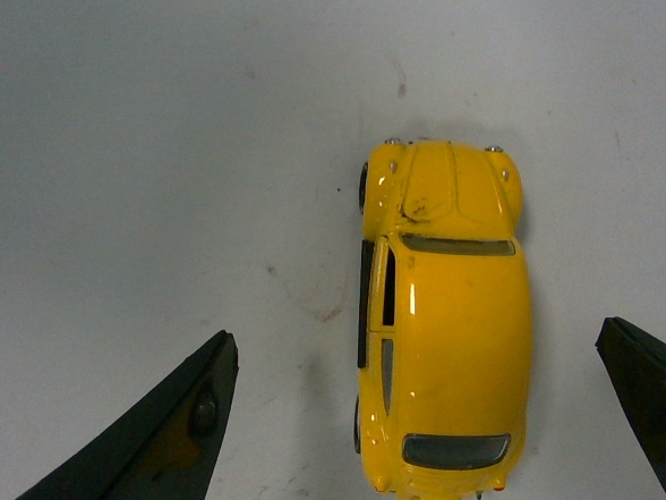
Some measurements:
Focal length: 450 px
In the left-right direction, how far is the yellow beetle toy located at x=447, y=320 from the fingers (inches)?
0.4 to the right

